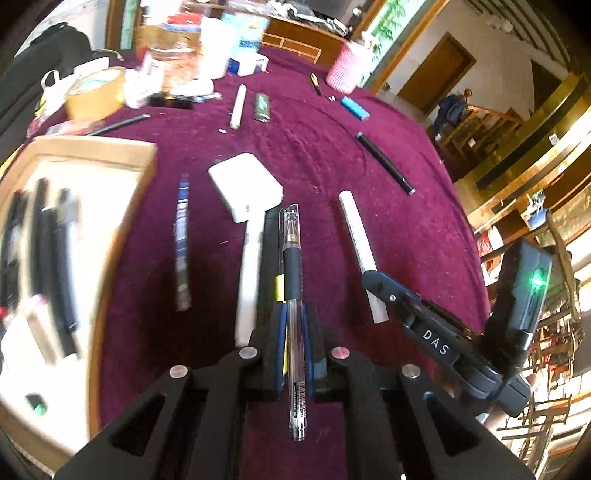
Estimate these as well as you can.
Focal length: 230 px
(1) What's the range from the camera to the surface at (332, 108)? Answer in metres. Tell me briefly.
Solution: In this image, the depth of the surface at (332, 108) is roughly 0.405 metres.
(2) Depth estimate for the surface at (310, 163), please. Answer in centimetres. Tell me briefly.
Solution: In this image, the depth of the surface at (310, 163) is roughly 28.9 centimetres.
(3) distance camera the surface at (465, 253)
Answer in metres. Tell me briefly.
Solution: Looking through the camera, the surface at (465, 253) is about 0.363 metres away.
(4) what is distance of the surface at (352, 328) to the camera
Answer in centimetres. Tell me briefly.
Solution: From the lens, the surface at (352, 328) is about 20.5 centimetres away.
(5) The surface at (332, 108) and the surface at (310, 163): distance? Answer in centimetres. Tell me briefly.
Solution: The 3D distance between the surface at (332, 108) and the surface at (310, 163) comes to 21.9 centimetres.
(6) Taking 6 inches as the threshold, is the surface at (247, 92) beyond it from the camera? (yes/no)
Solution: Yes.
